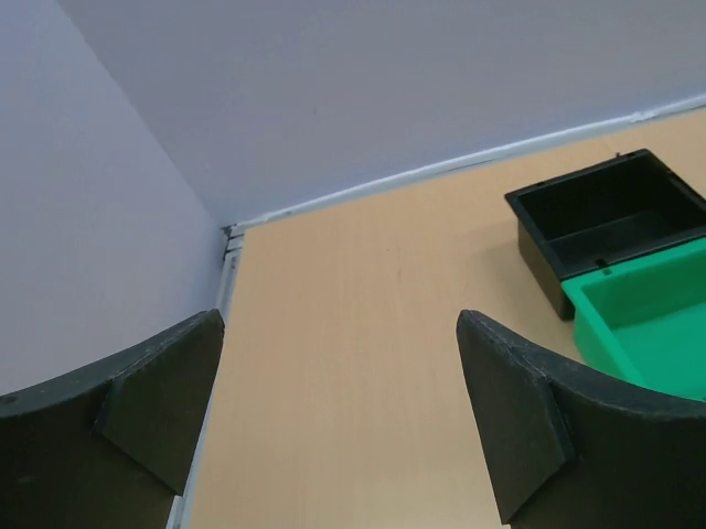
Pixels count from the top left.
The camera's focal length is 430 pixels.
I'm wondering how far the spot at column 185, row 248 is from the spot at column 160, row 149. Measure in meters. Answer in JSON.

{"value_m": 0.138}

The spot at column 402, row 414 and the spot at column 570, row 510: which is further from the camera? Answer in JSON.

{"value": "spot at column 402, row 414"}

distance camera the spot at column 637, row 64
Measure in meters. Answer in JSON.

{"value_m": 0.528}

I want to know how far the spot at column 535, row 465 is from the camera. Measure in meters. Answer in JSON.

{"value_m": 0.089}

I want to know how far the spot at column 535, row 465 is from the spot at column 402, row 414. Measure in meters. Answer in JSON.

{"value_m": 0.308}

